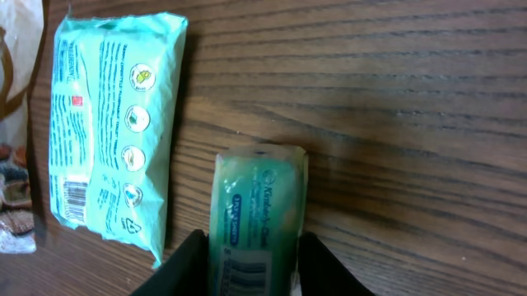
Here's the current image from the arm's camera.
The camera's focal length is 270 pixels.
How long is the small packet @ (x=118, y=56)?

about 11.6 centimeters

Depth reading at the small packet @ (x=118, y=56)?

about 12.4 centimeters

